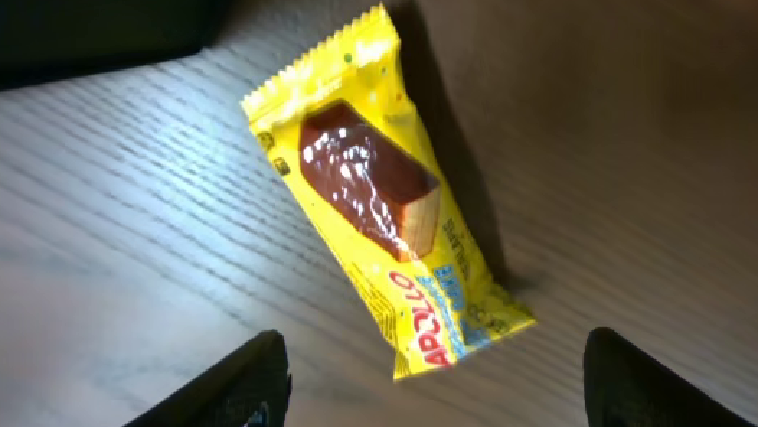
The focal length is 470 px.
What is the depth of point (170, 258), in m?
0.169
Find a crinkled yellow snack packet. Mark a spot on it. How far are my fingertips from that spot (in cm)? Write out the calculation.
Where the fingertips would meet: pixel (428, 367), depth ≈ 9.5 cm
Crinkled yellow snack packet: pixel (339, 131), depth ≈ 13.3 cm
Forward = object depth − fingertip depth = 13.3 − 9.5 = 3.8 cm
Right of the fingertips ≈ -2.5 cm
Down from the fingertips ≈ -5.3 cm
Total distance = √(forward² + right² + down²) = √(3.8² + (-2.5)² + (-5.3)²) = 7.0 cm
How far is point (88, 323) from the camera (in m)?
0.180
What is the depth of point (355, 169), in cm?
13.5
